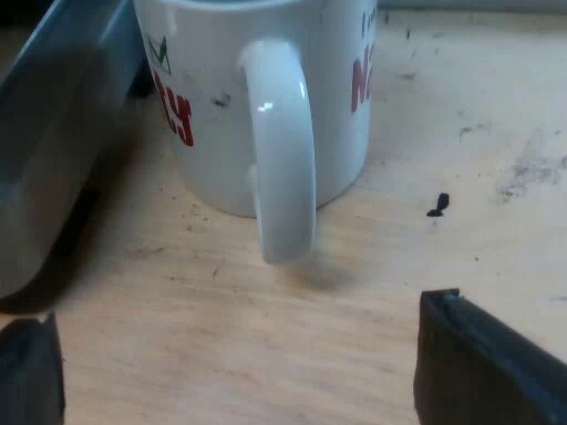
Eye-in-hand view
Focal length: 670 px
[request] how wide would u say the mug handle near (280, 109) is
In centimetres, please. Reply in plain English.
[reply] The real width of the mug handle near (280, 109) is roughly 1.6 centimetres.
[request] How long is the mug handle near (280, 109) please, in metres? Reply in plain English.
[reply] Measured along its longest side, the mug handle near (280, 109) is about 0.068 metres.
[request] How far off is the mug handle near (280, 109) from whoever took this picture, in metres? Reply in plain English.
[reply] The mug handle near (280, 109) lies at roughly 0.186 metres from the camera.
